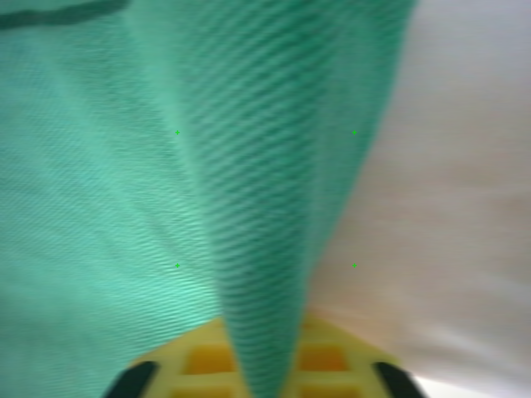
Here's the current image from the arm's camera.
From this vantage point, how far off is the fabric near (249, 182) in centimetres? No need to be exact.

Relative to the camera, the fabric near (249, 182) sits at a depth of 7 centimetres.

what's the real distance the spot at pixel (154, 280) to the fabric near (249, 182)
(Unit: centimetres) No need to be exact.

The estimated distance from the fabric near (249, 182) to the spot at pixel (154, 280) is 5 centimetres.

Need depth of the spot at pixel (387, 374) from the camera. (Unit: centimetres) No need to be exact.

Relative to the camera, the spot at pixel (387, 374) sits at a depth of 6 centimetres.

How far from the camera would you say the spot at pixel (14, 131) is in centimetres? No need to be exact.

Seen from the camera, the spot at pixel (14, 131) lies at a depth of 9 centimetres.

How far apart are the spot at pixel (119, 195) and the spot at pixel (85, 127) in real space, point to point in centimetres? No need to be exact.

The direct distance between the spot at pixel (119, 195) and the spot at pixel (85, 127) works out to 2 centimetres.

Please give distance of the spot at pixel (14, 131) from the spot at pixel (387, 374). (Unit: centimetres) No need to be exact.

Measured point to point, the spot at pixel (14, 131) and the spot at pixel (387, 374) are 11 centimetres apart.

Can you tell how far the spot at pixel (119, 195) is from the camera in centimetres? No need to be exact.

The photo places the spot at pixel (119, 195) at a depth of 9 centimetres.

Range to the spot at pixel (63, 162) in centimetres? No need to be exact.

The z-distance from the camera to the spot at pixel (63, 162) is 9 centimetres.

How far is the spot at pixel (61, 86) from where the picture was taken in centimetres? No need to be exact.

Seen from the camera, the spot at pixel (61, 86) lies at a depth of 8 centimetres.

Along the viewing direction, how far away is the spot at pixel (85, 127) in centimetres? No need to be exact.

Seen from the camera, the spot at pixel (85, 127) lies at a depth of 8 centimetres.

